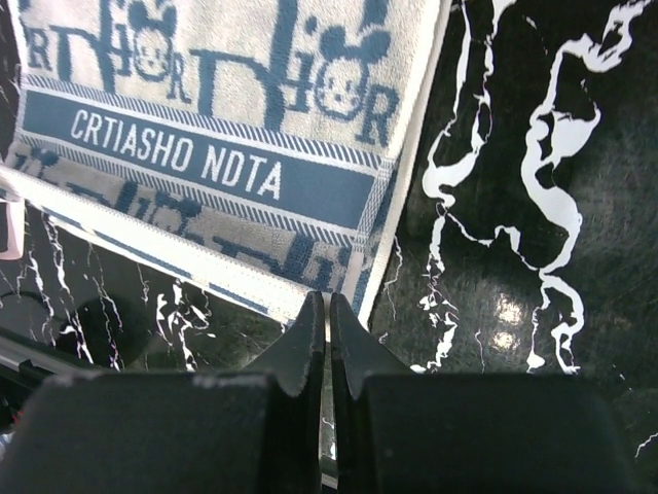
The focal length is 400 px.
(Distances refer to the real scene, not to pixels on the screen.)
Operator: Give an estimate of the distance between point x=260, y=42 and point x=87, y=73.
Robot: 12.2 centimeters
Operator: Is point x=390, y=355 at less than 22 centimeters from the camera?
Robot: yes
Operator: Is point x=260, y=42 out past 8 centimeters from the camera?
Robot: yes
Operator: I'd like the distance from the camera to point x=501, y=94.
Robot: 15.7 centimeters
